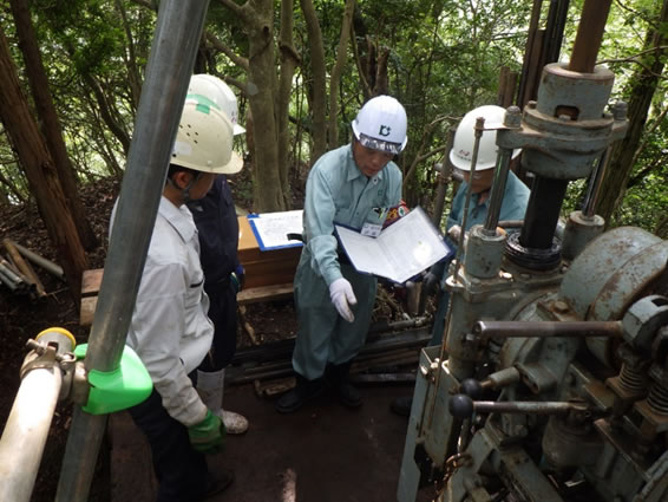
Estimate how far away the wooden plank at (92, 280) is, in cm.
357.0
